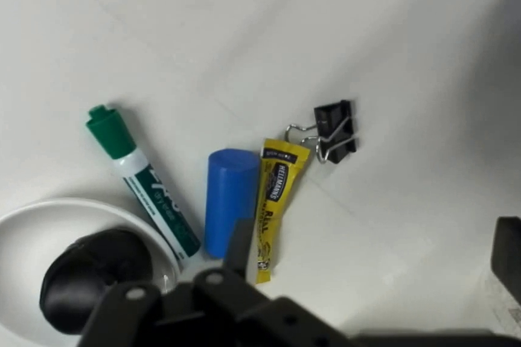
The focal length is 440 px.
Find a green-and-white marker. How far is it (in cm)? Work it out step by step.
Position in the image: (147, 189)
Edge pixels: (95, 107), (191, 256)
Size in pixels = sqrt((191 - 95)**2 + (256 - 107)**2) = 177 px
True size ~ 10.2 cm
Distance from the camera = focal length * true size / size in pixels = 440 * 10.2 / 177 = 25.4 cm
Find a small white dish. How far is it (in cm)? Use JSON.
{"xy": [10, 258], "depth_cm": 26.1}
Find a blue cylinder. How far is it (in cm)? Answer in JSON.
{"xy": [232, 197], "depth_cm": 24.2}
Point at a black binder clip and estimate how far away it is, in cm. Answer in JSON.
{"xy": [334, 131], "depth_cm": 25.2}
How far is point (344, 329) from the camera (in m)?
0.345
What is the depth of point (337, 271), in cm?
31.7
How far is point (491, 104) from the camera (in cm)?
27.4
